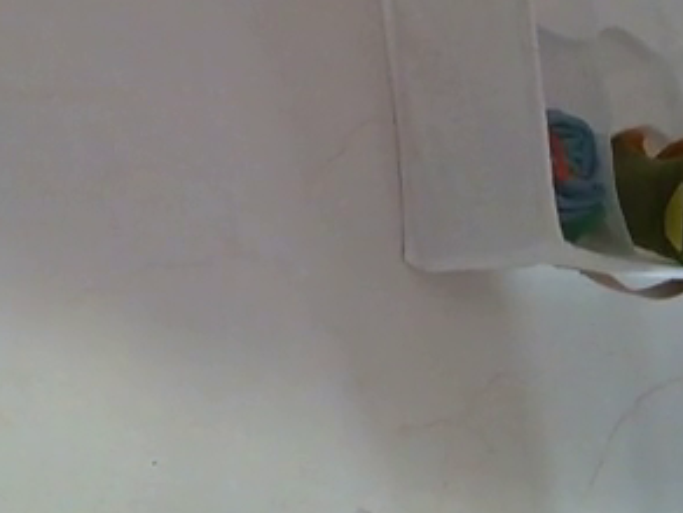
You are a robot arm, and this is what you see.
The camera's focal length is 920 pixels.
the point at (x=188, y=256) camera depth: 16.9 inches.
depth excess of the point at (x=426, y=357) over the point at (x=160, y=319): 4.1 inches.
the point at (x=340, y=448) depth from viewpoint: 18.6 inches.
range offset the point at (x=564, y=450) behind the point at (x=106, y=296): 7.3 inches.
